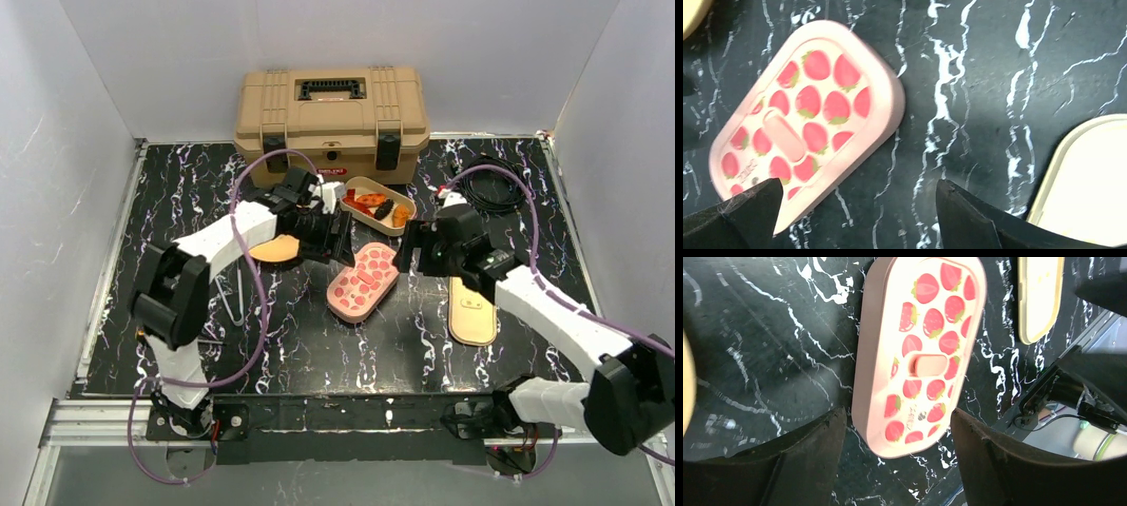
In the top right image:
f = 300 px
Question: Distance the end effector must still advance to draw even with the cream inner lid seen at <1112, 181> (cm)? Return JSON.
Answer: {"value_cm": 3.0}

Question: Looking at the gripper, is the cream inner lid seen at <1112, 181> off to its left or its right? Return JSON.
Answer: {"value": "right"}

